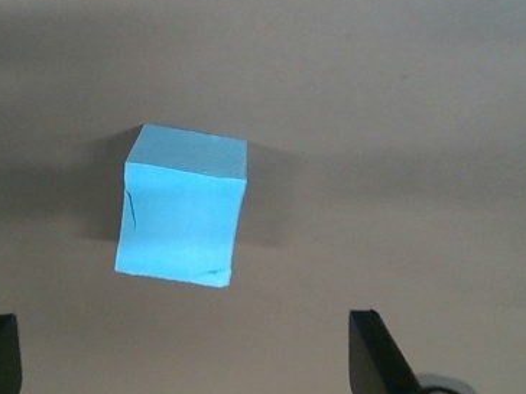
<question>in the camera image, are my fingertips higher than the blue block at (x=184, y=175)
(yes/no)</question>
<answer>no</answer>
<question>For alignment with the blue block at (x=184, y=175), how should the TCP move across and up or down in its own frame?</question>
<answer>0.6 cm to the left / 2.2 cm up</answer>
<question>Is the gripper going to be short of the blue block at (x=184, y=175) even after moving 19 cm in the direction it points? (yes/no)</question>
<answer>no</answer>
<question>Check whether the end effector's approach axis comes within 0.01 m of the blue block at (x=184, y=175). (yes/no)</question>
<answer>no</answer>
